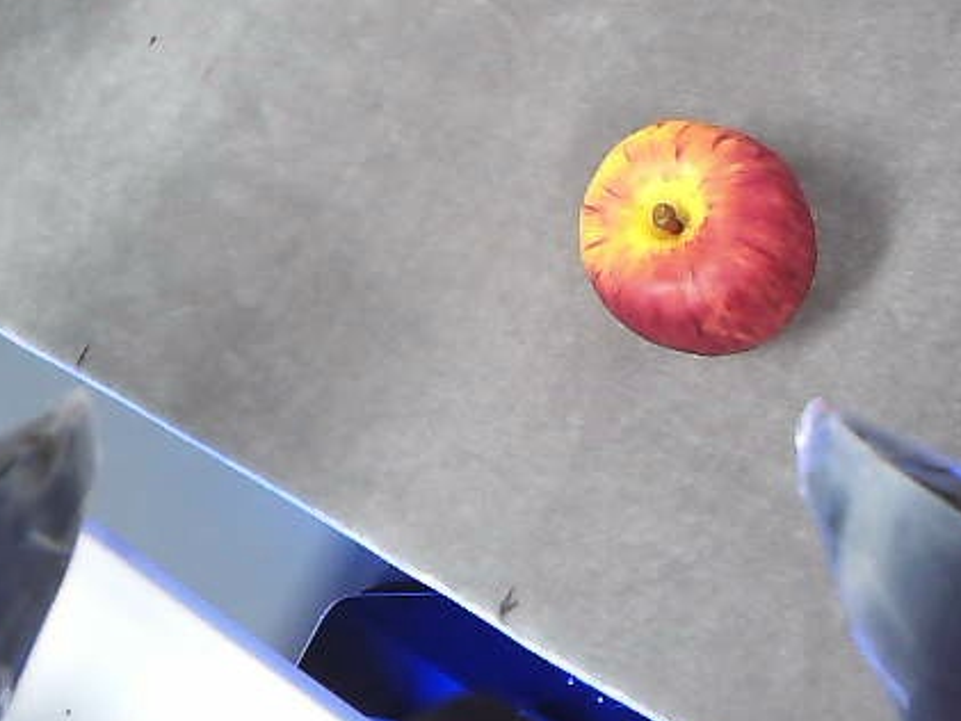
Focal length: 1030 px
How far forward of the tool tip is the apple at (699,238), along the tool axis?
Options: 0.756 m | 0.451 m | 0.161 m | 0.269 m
0.161 m
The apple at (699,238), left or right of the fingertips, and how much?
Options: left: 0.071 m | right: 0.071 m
right: 0.071 m
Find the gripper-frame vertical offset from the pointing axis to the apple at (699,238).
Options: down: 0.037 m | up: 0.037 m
down: 0.037 m
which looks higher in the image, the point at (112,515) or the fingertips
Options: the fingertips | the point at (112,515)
the fingertips
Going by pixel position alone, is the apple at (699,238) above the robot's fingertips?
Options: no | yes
yes
